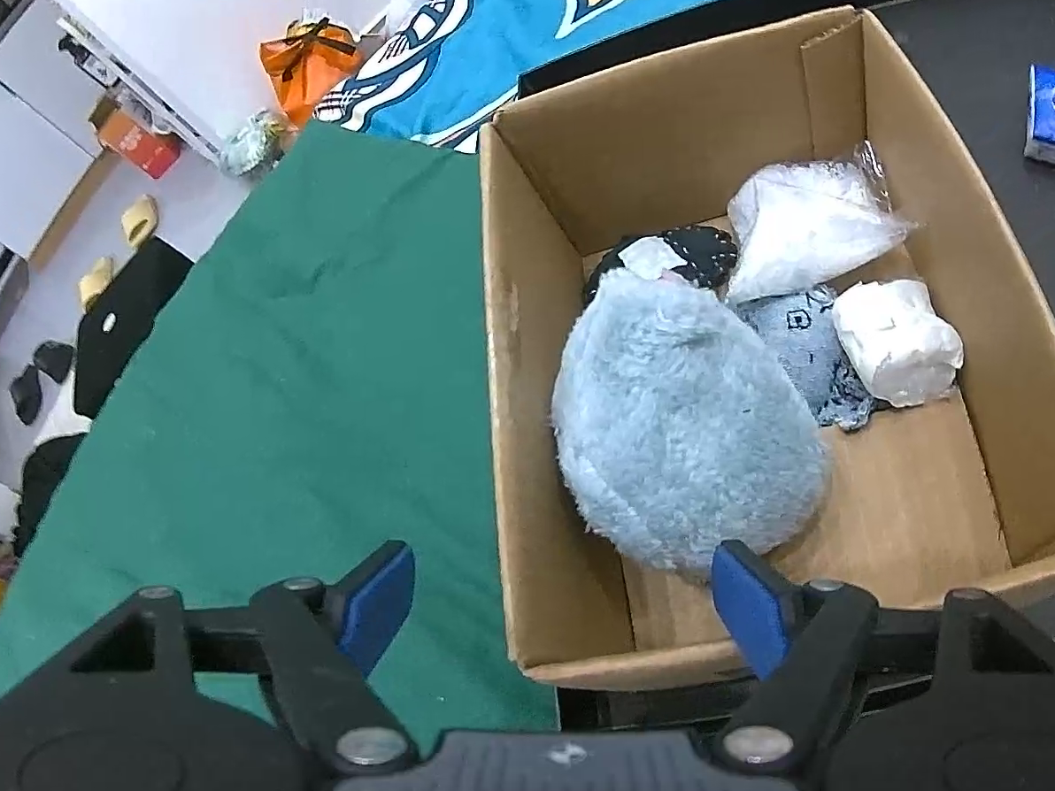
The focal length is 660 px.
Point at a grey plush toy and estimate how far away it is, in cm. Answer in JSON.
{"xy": [689, 445], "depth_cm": 15.6}
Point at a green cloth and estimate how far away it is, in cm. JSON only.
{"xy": [296, 417], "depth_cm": 34.1}
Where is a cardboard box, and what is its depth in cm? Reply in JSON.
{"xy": [129, 137], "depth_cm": 141.0}
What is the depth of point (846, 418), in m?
0.21
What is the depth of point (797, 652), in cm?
7.6
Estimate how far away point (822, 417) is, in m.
0.21
